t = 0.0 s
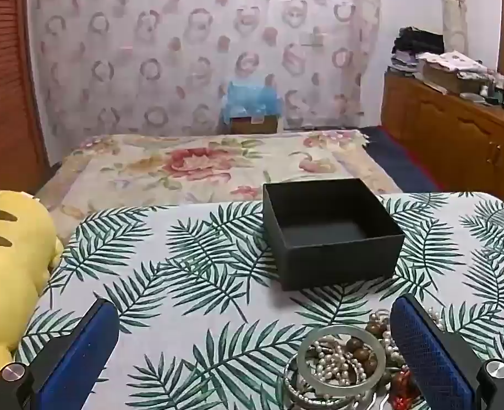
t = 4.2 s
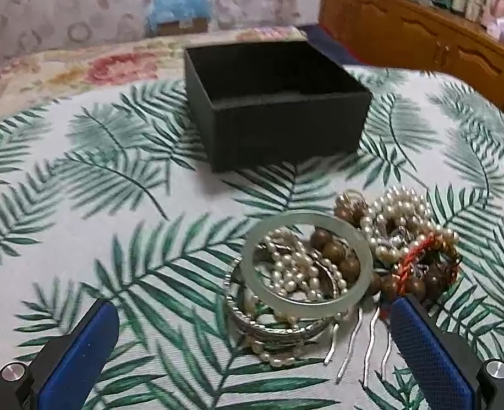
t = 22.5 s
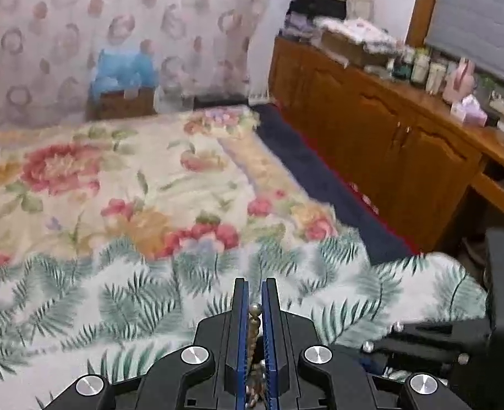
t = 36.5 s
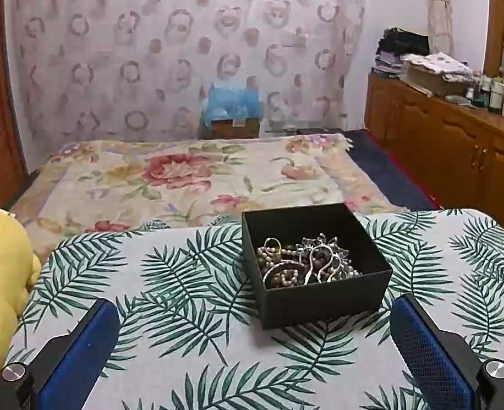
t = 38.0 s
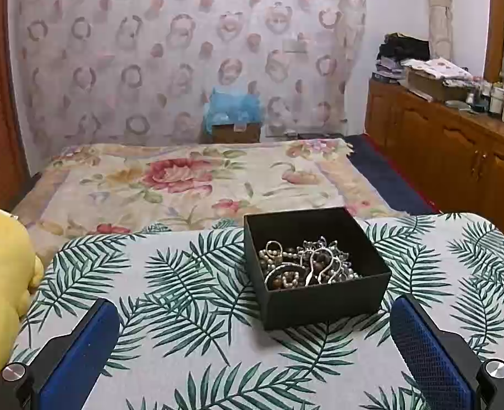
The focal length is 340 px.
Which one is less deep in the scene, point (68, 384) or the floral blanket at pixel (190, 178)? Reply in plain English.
Comparing point (68, 384) and the floral blanket at pixel (190, 178), the smaller distance from the camera belongs to point (68, 384).
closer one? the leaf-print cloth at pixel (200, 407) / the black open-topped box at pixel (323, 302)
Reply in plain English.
Between the leaf-print cloth at pixel (200, 407) and the black open-topped box at pixel (323, 302), the one that comes first in depth is the leaf-print cloth.
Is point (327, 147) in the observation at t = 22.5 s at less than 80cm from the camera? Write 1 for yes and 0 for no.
0
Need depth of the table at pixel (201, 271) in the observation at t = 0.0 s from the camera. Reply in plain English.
The table at pixel (201, 271) in the observation at t = 0.0 s is at a depth of 36cm.
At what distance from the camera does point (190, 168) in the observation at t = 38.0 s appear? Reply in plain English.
Relative to the camera, point (190, 168) in the observation at t = 38.0 s sits at a depth of 132cm.
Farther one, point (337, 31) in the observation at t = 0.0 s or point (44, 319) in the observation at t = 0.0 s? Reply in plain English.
Ranking point (337, 31) in the observation at t = 0.0 s and point (44, 319) in the observation at t = 0.0 s by depth, the farther comes out as point (337, 31) in the observation at t = 0.0 s.
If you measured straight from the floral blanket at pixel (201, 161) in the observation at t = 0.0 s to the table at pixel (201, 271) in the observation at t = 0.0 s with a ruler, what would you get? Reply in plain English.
Measured in 3D, the distance from the floral blanket at pixel (201, 161) in the observation at t = 0.0 s to the table at pixel (201, 271) in the observation at t = 0.0 s is 100cm.
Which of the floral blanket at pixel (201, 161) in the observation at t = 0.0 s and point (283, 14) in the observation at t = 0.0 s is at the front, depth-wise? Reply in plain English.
The floral blanket at pixel (201, 161) in the observation at t = 0.0 s and point (283, 14) in the observation at t = 0.0 s differ in depth, and the closer of them is the floral blanket at pixel (201, 161) in the observation at t = 0.0 s.
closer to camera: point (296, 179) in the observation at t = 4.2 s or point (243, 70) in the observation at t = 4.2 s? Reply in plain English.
Of point (296, 179) in the observation at t = 4.2 s and point (243, 70) in the observation at t = 4.2 s, the lower depth value goes to point (296, 179) in the observation at t = 4.2 s.
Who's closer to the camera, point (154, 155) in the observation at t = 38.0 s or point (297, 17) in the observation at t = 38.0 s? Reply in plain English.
Between point (154, 155) in the observation at t = 38.0 s and point (297, 17) in the observation at t = 38.0 s, the one more in the foreground is point (154, 155) in the observation at t = 38.0 s.
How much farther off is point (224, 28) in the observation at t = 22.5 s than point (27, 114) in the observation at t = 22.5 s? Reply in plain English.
The depth offset of point (224, 28) in the observation at t = 22.5 s relative to point (27, 114) in the observation at t = 22.5 s is 26cm.
